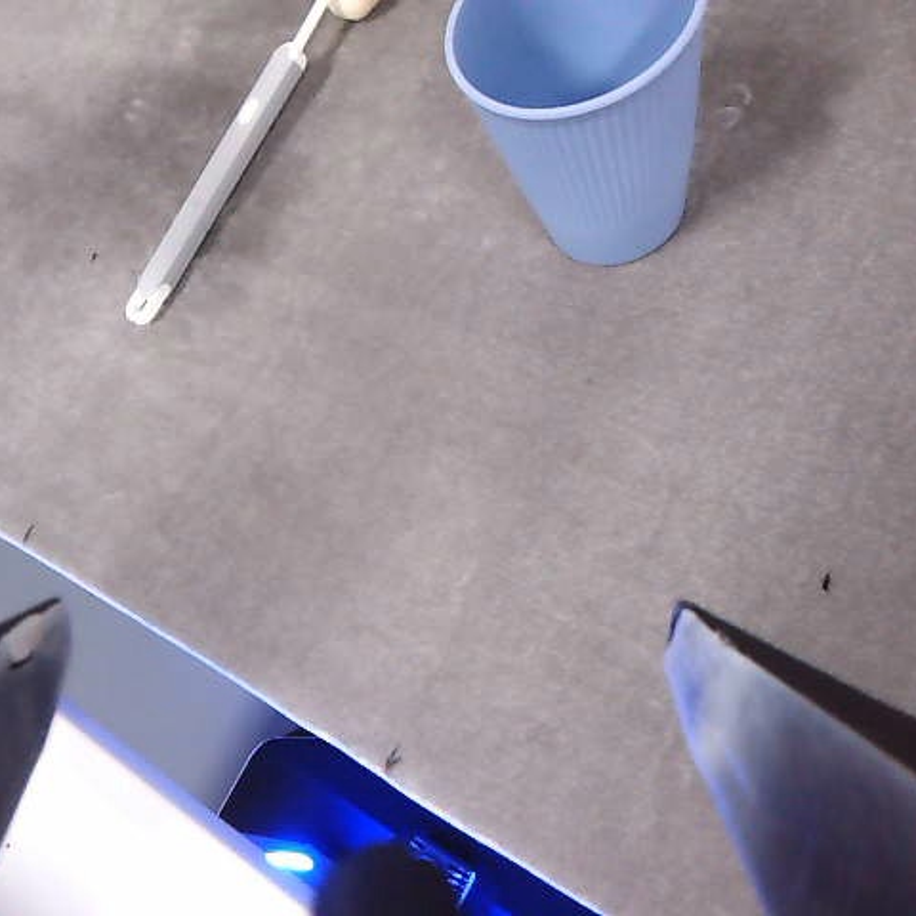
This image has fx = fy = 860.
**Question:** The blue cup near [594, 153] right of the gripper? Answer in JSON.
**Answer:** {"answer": true}

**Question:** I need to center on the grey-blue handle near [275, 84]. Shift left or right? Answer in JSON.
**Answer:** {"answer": "left"}

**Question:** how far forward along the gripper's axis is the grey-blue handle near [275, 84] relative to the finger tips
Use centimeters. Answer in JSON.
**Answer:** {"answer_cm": 38.3}

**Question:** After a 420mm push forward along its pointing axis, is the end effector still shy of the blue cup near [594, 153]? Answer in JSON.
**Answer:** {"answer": false}

